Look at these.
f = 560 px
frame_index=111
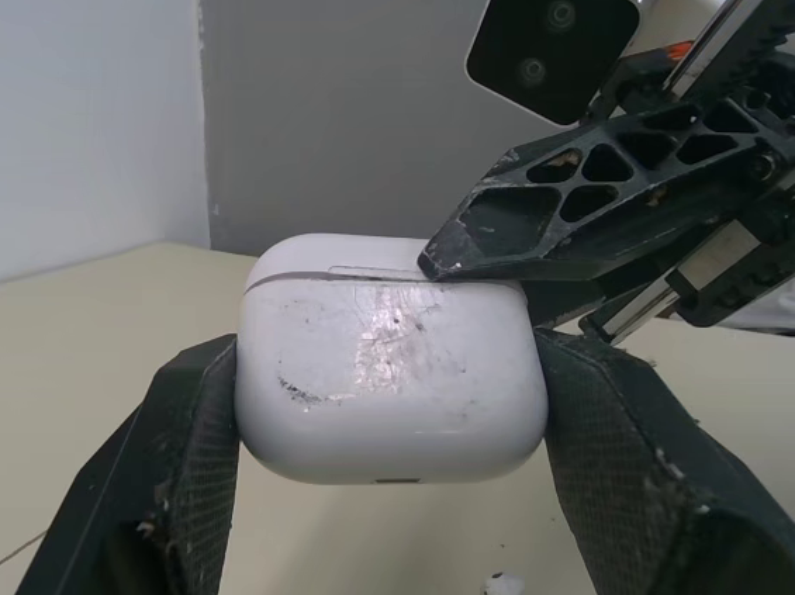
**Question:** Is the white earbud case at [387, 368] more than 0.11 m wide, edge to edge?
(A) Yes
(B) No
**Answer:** B

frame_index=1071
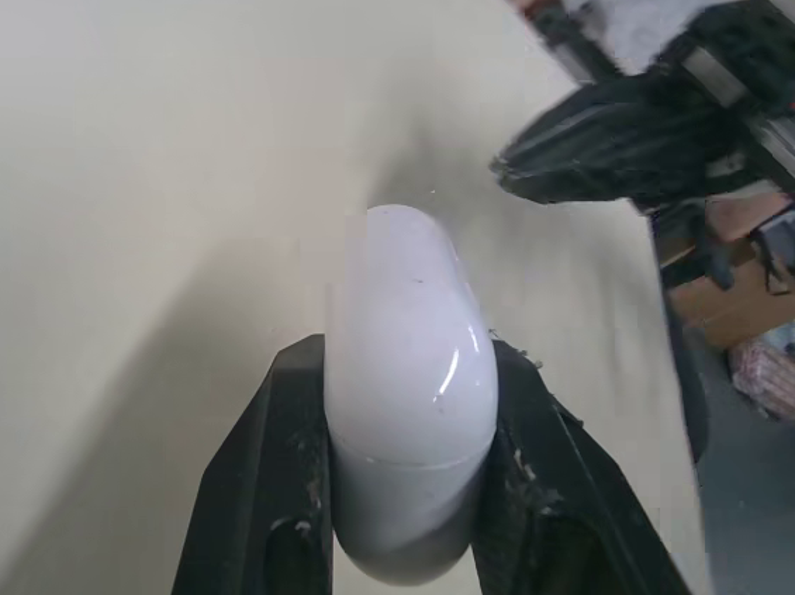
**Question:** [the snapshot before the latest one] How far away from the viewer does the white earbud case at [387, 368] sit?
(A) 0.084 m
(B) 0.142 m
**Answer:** A

